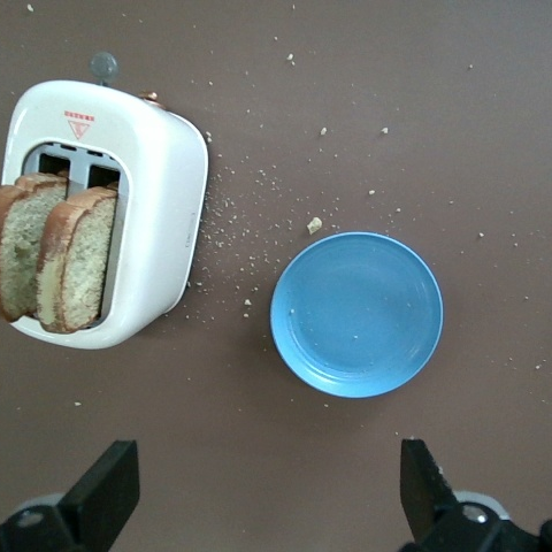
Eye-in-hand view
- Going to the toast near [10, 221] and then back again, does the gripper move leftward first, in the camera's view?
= yes
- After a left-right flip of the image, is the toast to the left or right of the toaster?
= right
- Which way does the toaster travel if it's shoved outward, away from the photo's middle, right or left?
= left
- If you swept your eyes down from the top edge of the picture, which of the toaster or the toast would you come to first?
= the toaster
